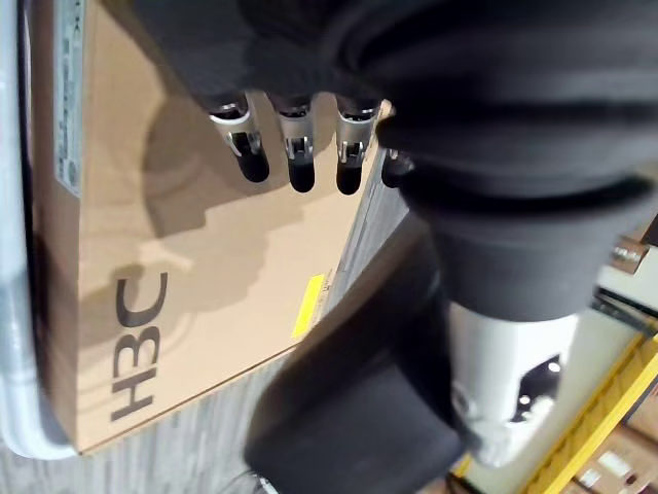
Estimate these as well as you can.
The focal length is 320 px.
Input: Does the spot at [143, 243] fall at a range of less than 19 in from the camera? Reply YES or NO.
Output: YES.
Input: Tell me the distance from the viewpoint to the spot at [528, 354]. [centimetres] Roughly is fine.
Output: 9 cm.
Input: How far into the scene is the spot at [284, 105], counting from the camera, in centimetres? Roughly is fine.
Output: 12 cm.
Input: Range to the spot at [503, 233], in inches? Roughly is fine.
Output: 3 in.
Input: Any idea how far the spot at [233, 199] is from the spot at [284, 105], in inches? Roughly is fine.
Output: 7 in.
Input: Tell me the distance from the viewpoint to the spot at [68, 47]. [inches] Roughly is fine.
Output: 7 in.
